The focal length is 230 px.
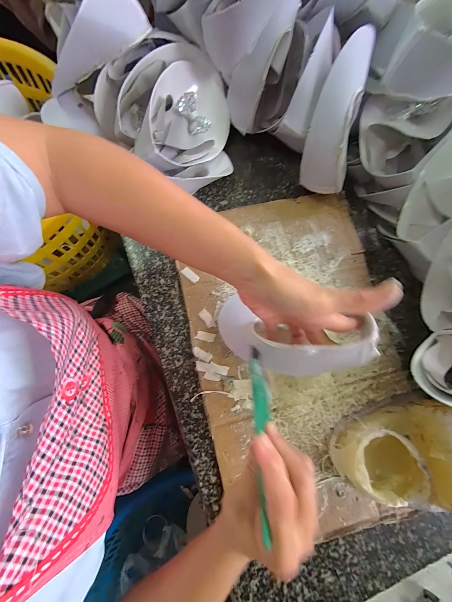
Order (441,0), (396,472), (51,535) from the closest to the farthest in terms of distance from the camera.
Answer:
(51,535), (396,472), (441,0)

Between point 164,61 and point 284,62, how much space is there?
0.559ft

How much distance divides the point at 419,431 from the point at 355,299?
0.205 metres

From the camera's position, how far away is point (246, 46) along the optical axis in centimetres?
29.2

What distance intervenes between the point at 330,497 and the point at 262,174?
0.468 meters

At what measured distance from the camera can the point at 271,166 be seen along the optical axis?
0.393 meters

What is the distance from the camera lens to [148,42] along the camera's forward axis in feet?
1.007

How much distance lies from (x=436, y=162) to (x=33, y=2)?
1246 mm

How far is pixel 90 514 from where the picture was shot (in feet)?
0.599

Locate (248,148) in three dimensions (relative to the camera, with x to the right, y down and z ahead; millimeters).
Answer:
(39, -265, 395)

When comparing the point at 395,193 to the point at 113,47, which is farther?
the point at 395,193

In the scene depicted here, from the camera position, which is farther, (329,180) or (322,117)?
(329,180)

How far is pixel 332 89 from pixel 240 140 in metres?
0.162

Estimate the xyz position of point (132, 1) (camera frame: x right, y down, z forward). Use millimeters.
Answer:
(-116, -372, 282)

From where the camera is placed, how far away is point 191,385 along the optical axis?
305mm

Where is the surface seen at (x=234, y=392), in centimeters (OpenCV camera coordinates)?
(1.0, 11.8, 29.4)

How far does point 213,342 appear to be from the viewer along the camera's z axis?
1.027 ft

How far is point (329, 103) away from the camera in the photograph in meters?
0.284

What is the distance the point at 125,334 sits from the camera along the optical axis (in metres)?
0.383

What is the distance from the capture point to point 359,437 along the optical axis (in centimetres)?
24.6

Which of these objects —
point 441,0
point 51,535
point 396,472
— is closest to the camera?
point 51,535

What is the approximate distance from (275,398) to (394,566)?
22.0cm
